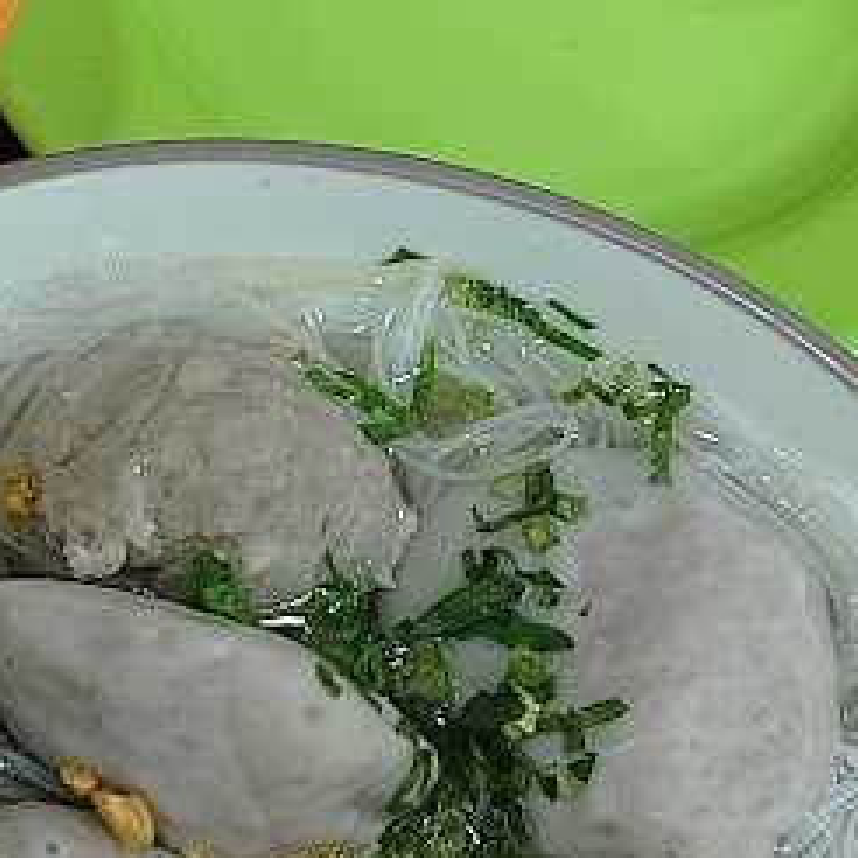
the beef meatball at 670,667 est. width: 4.5 centimeters
